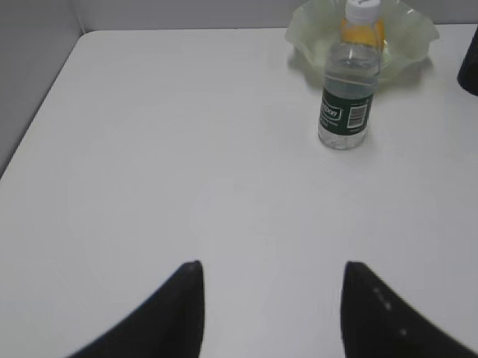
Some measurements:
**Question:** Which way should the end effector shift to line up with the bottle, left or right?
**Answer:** right

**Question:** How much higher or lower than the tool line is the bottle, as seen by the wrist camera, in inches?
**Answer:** up: 1.5

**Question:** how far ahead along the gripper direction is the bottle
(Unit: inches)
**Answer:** 13.0

